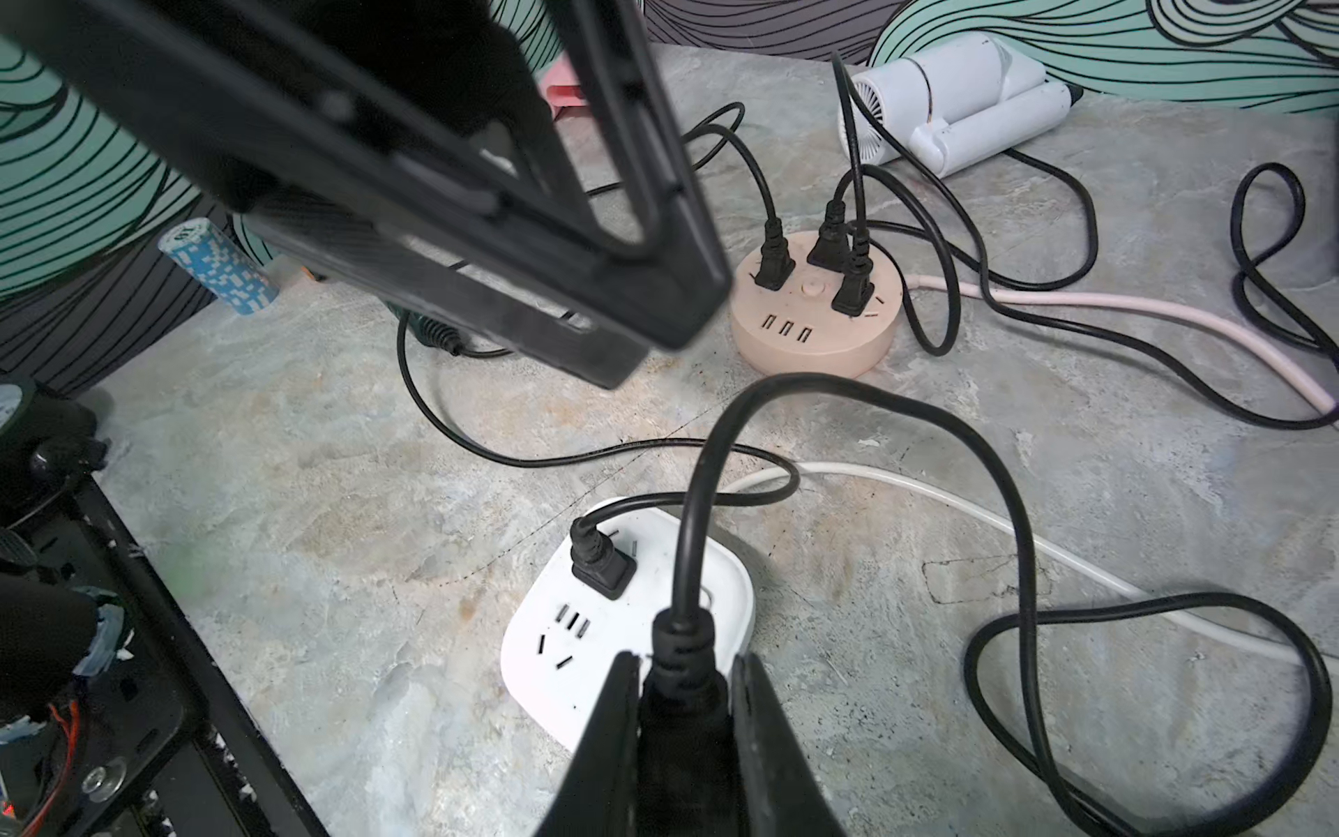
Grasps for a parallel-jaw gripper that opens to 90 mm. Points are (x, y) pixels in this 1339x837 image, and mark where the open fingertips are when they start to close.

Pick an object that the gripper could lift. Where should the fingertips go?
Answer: [[961, 532], [1040, 502]]

